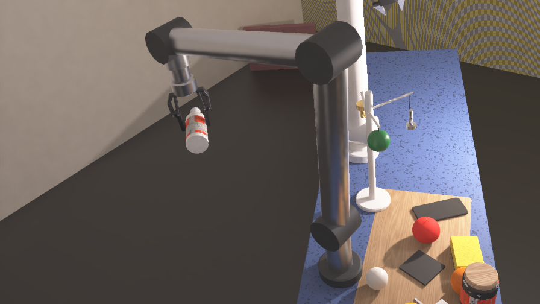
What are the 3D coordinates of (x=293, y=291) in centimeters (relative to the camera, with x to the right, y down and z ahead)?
(11.3, 68.0, 246.3)

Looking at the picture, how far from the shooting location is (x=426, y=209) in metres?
1.498

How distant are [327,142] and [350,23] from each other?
512mm

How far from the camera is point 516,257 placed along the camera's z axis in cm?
242.1

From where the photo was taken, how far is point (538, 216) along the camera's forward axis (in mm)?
2604

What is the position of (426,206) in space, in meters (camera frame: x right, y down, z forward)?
(0.468, 0.163, 1.508)

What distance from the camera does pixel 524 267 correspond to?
2371mm

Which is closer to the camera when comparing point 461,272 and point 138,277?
point 461,272

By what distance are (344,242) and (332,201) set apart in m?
0.133

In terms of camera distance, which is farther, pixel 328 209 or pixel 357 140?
pixel 357 140

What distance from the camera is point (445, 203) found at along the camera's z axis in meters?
1.507

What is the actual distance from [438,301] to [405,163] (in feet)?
1.806

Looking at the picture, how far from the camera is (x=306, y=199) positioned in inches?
116.87

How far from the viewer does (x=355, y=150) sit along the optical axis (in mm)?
1727

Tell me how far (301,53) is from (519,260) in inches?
77.61

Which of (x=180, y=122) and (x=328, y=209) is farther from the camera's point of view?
(x=180, y=122)

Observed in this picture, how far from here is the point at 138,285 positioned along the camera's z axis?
104.16 inches
